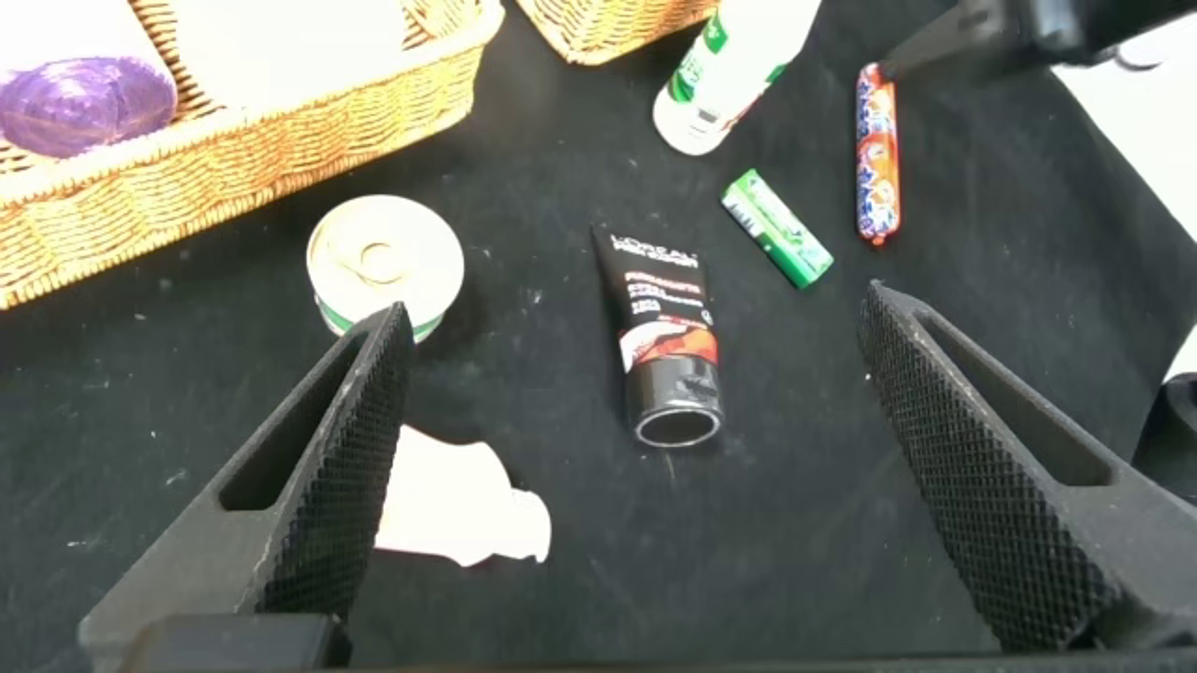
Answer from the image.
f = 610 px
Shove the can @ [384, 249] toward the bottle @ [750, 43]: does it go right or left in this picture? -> right
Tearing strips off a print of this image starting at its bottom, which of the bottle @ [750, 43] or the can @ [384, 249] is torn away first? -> the can
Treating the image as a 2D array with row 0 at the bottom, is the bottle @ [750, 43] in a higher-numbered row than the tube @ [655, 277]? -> yes
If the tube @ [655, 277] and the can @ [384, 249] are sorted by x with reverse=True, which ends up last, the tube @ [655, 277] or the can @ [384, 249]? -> the can
